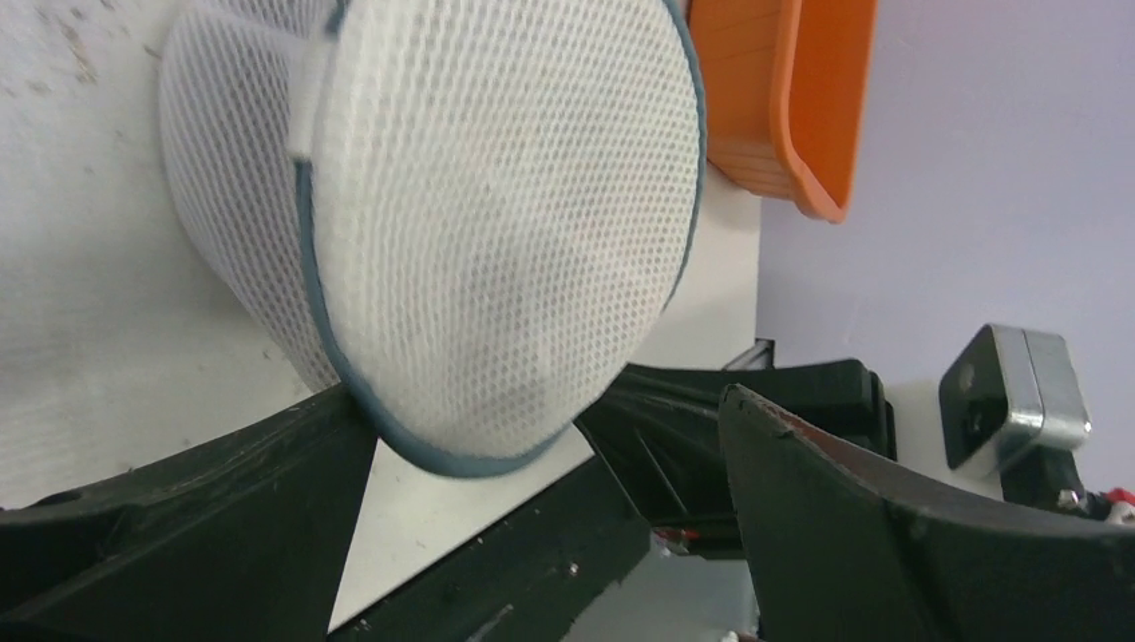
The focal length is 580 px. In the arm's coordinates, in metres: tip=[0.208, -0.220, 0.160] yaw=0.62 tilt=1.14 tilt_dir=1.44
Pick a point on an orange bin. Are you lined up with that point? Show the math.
Orange bin: pixel (782, 47)
Where the gripper would land if lowered vertically: (247, 334)
Gap right in the picture ≈ 0.339 m
Gap up in the picture ≈ 0.176 m
Picture right, in the arm's axes = (cos(yaw), sin(yaw)) = (cos(0.62), sin(0.62)) = (0.814, 0.581)
Picture up, in the arm's axes = (-sin(yaw), cos(yaw)) = (-0.581, 0.814)
Move = gap right × picture right + gap up × picture up = 0.339 × (0.814, 0.581) + 0.176 × (-0.581, 0.814) = (0.174, 0.340) m
New position = tip + move = (0.208, -0.220) + (0.174, 0.340) = (0.382, 0.120) m
Length of the move = √(0.174² + 0.340²) = 0.382 m
Lined up (within 0.02 m)? 0.382 ≥ 0.02, so no
